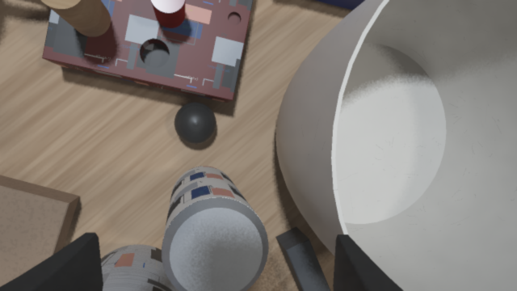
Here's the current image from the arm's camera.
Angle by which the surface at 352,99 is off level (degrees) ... 0
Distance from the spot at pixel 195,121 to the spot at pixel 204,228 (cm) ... 11.3
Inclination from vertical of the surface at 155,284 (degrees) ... 3
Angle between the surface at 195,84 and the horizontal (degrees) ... 0
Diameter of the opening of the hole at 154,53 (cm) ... 2.0
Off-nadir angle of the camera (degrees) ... 12
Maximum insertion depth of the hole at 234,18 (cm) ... 0.5
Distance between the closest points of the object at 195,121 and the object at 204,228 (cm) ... 1.9
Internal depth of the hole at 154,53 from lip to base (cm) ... 1.7
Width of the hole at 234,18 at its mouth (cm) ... 1.0
